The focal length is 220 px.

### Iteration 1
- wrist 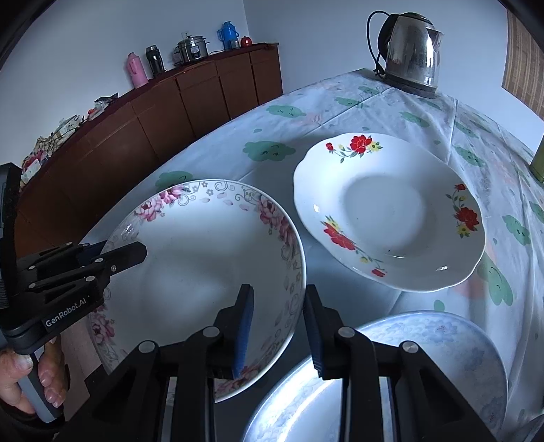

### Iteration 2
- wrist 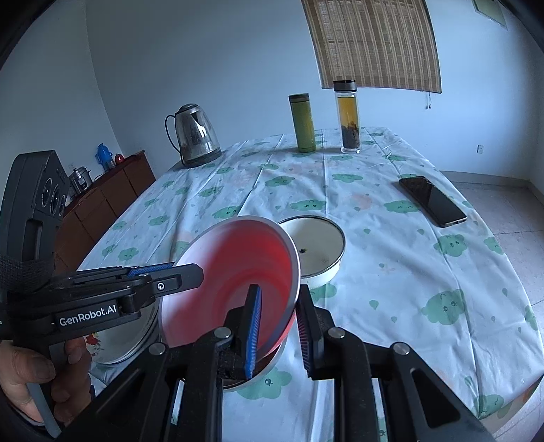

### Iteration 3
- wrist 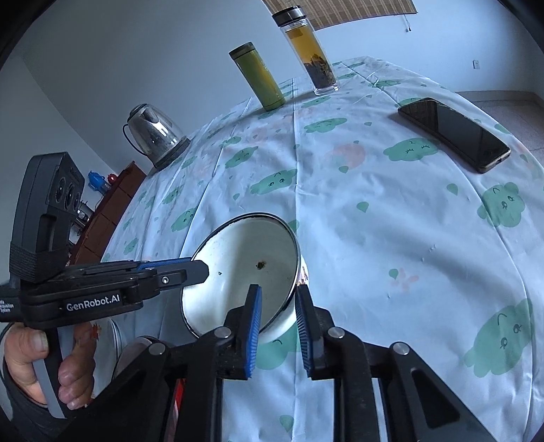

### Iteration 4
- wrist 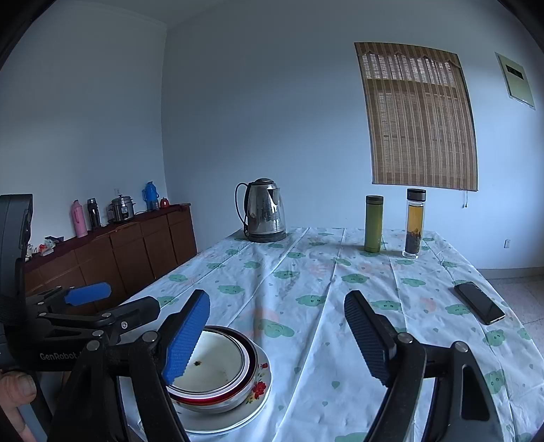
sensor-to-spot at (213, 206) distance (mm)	2537
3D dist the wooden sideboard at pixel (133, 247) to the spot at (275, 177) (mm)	1618
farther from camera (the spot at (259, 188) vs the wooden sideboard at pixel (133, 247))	wooden sideboard at pixel (133, 247)
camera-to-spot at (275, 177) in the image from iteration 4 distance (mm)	2165
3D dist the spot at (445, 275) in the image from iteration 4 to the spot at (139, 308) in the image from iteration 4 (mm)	657
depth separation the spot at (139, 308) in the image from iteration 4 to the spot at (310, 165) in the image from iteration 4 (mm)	1882
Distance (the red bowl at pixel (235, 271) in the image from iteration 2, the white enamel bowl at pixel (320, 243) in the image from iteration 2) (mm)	153
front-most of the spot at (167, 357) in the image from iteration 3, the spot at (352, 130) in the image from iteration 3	spot at (167, 357) in the image from iteration 3
